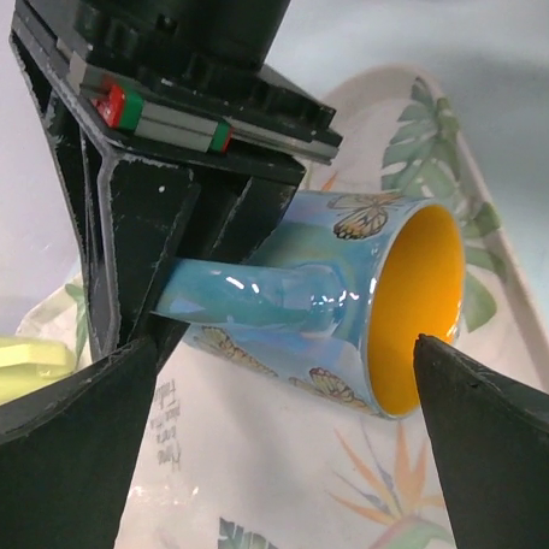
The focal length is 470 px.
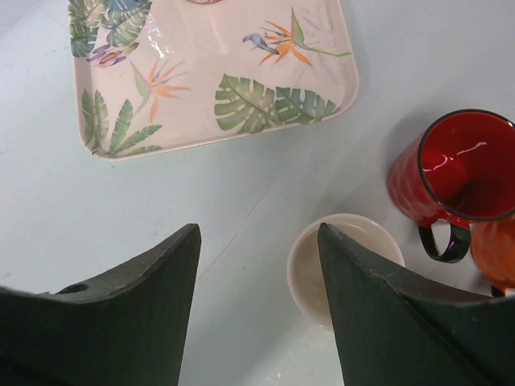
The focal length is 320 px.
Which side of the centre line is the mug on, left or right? right
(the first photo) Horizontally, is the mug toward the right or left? right
